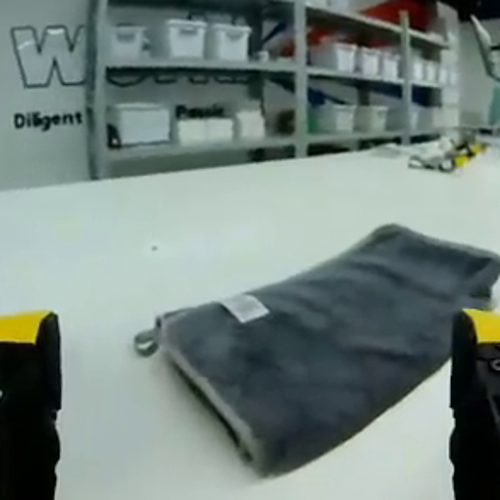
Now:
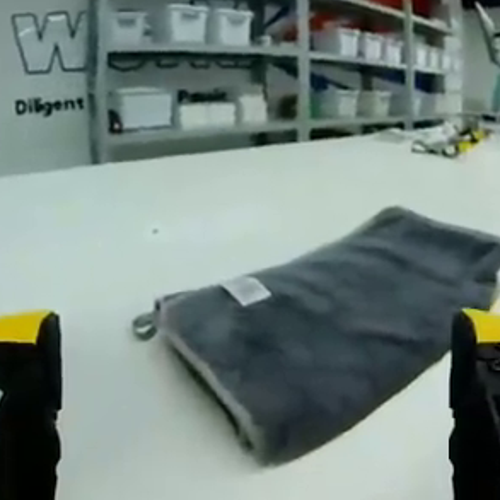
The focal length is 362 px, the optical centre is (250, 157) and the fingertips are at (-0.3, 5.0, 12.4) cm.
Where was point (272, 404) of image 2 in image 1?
[271, 419]
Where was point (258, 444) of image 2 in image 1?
[257, 456]
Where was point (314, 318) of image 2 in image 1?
[312, 335]
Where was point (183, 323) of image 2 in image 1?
[184, 339]
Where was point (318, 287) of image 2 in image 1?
[315, 304]
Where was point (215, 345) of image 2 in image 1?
[215, 361]
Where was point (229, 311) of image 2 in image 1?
[228, 328]
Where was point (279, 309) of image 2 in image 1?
[277, 326]
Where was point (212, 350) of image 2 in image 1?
[212, 366]
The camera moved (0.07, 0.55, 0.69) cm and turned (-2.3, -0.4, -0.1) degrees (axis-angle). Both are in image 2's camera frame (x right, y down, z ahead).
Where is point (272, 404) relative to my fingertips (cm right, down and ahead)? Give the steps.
In image 1: (271, 419)
Lens distortion: too large to triangulate
Estimated depth ≈ 17.6 cm
Right of the camera ≈ 1.3 cm
Down from the camera ≈ 14.5 cm
From the fingertips = (right, down, depth) - fingertips = (1.3, 14.5, 17.6) - (-0.3, 5.0, 12.4) = (1.6, 9.5, 5.2) cm
Between the fingers? no
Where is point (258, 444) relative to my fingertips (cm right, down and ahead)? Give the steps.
In image 1: (257, 456)
Lens distortion: too large to triangulate
Estimated depth ≈ 15.3 cm
Right of the camera ≈ 0.5 cm
Down from the camera ≈ 15.8 cm
From the fingertips = (right, down, depth) - fingertips = (0.5, 15.8, 15.3) - (-0.3, 5.0, 12.4) = (0.8, 10.8, 2.9) cm
Between the fingers? no
